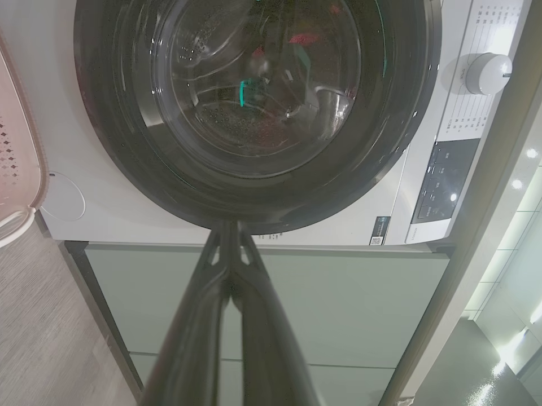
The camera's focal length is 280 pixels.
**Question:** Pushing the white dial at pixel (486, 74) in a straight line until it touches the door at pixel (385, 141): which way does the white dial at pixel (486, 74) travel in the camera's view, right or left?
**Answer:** left

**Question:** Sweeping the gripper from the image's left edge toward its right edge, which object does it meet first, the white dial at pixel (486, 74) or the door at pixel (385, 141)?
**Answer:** the door

